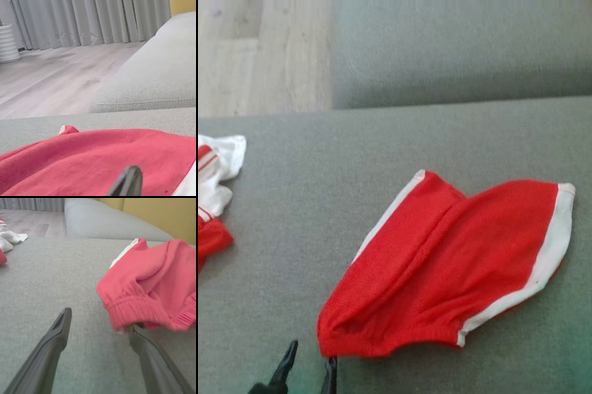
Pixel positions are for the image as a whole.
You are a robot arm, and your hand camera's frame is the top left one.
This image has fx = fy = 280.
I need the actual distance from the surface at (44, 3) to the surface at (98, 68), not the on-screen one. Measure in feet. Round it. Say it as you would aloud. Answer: Six feet
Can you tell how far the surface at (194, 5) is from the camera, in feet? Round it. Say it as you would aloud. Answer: Nine feet
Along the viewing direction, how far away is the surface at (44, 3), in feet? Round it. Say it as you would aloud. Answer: Thirteen feet
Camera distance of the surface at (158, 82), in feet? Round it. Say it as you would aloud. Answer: Two feet
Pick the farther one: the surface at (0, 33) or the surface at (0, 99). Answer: The surface at (0, 33)
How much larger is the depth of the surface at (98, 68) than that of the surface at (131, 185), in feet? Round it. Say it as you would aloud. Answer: Nine feet
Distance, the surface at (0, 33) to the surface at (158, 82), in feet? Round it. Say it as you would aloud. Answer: Ten feet
